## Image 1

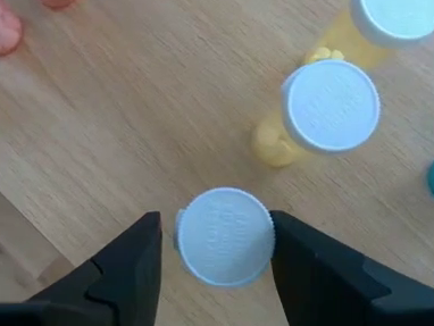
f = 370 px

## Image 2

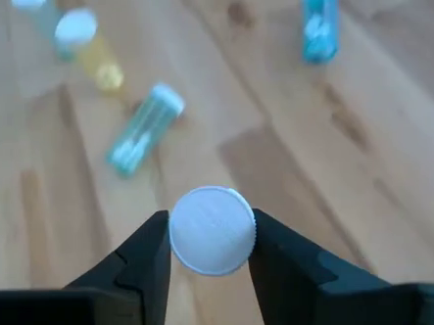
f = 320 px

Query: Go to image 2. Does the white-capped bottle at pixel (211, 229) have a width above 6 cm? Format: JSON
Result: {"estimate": false}
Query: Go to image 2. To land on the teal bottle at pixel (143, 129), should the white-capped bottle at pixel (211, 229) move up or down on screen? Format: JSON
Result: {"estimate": "up"}
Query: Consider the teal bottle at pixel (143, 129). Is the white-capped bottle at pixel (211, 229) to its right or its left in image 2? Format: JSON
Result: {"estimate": "right"}
